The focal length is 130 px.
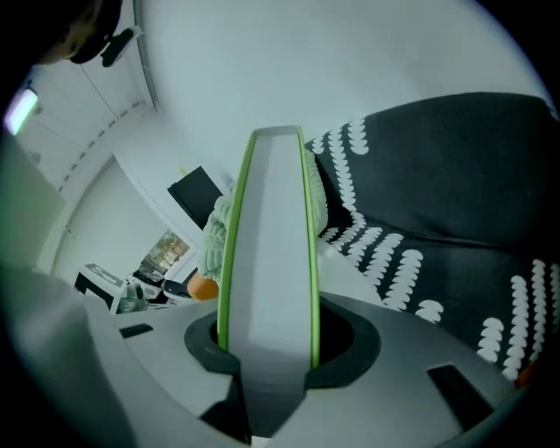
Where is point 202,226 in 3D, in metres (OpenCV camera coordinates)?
(-0.778, 0.009, 1.191)

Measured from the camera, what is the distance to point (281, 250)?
0.084 metres

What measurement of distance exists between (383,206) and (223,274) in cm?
36.8

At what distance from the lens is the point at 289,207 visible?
3.76 inches

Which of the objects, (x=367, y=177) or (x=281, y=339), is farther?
(x=367, y=177)

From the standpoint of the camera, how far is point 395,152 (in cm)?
20.6

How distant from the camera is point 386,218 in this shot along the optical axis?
292 mm

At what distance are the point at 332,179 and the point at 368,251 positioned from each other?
0.744 feet

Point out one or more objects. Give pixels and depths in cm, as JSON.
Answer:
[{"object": "book", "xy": [269, 255], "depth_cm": 8.3}]

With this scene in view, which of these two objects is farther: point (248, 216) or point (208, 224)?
point (208, 224)

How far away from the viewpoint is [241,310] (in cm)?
7.0

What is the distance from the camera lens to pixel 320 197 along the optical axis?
34.5 centimetres

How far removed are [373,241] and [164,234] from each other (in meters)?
2.751

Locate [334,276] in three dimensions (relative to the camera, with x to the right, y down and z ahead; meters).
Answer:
(0.122, 0.118, 0.280)

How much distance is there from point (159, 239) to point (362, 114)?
9.423ft

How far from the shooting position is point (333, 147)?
321 millimetres

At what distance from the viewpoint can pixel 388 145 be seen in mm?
210

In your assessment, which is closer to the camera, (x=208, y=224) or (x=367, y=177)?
(x=367, y=177)
